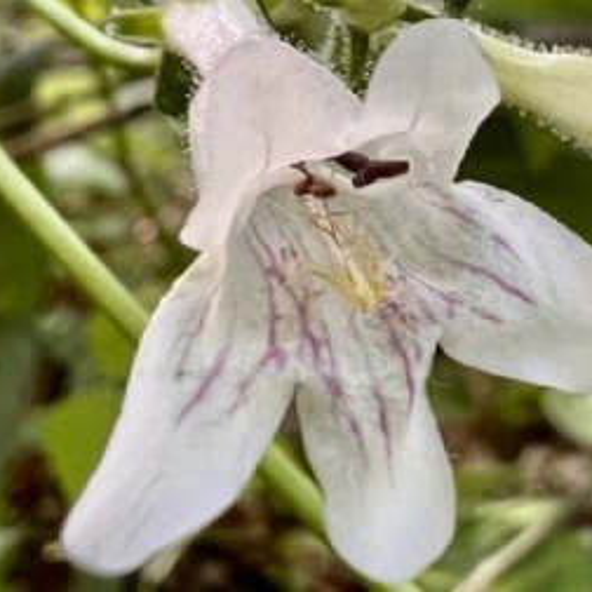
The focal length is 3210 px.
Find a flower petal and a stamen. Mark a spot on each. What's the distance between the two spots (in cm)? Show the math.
Flower petal: pixel (184, 424), depth: about 11.2 cm
Stamen: pixel (344, 254), depth: about 12.6 cm
Difference in the image plane: about 0.8 cm
Depth difference = 12.6 - 11.2 = 1.4 cm
Straight-line distance = sqrt(difference in the image plane^2 + depth difference^2) = sqrt(0.8^2 + 1.4^2) = 1.6 cm
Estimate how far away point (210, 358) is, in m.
0.116
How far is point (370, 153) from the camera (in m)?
0.120
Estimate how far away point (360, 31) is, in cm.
11.7
